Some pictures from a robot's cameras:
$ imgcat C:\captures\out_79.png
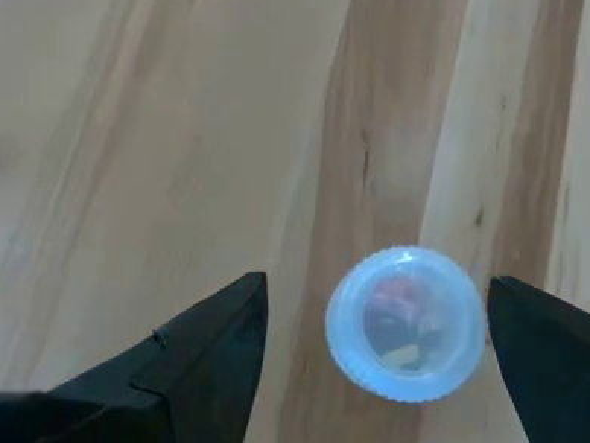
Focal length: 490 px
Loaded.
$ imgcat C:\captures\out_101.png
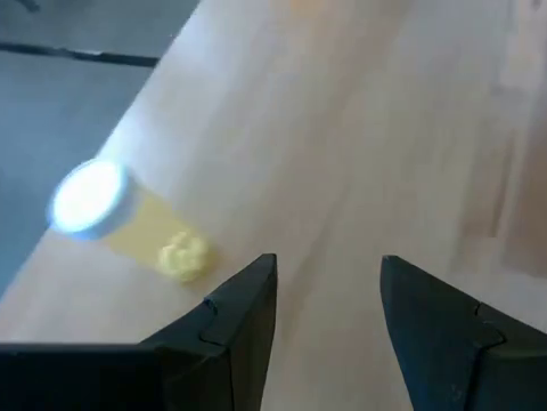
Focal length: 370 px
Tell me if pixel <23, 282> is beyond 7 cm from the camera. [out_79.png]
yes

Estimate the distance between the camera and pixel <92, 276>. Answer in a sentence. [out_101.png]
The z-distance from the camera to pixel <92, 276> is 18.2 cm.

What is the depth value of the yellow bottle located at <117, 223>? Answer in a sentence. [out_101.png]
Along the camera's viewing axis, the yellow bottle located at <117, 223> is 11.8 cm out.

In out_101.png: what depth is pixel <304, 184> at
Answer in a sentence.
Measured from the camera, pixel <304, 184> is 16.6 cm away.

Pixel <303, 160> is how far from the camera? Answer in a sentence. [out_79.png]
The camera depth at pixel <303, 160> is 17.7 cm.

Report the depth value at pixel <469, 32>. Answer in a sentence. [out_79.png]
Relative to the camera, pixel <469, 32> sits at a depth of 18.1 cm.

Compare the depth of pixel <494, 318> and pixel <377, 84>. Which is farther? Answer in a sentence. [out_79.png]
Between pixel <377, 84> and pixel <494, 318>, the one that lies farther from the camera is pixel <377, 84>.

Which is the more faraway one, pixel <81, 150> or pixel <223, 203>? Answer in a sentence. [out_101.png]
Of pixel <81, 150> and pixel <223, 203>, the more remote from the camera is pixel <81, 150>.

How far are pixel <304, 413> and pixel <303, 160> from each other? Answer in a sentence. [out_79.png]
Pixel <304, 413> and pixel <303, 160> sit about 8.5 cm from each other.

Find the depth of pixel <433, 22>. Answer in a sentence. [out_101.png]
The distance from the camera to pixel <433, 22> comes out to 18.2 cm.

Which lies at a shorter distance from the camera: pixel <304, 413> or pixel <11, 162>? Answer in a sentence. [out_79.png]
Of the two, pixel <304, 413> and pixel <11, 162>, the one nearest the camera is pixel <304, 413>.

